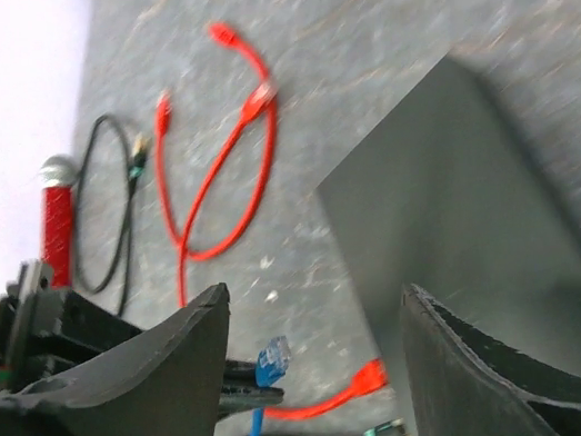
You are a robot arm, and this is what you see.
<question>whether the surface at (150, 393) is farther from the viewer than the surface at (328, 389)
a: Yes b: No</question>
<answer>b</answer>
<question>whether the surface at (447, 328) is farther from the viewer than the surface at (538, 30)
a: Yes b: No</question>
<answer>b</answer>
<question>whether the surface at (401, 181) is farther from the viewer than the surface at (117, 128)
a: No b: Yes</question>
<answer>a</answer>
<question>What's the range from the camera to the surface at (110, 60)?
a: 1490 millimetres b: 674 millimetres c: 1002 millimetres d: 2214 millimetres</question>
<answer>b</answer>
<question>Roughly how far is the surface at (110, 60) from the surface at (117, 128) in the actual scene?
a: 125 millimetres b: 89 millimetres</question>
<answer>a</answer>
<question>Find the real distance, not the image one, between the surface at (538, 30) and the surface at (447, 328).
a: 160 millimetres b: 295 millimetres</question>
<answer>a</answer>
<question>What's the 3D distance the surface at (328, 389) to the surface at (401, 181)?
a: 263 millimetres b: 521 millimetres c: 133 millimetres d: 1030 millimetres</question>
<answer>c</answer>
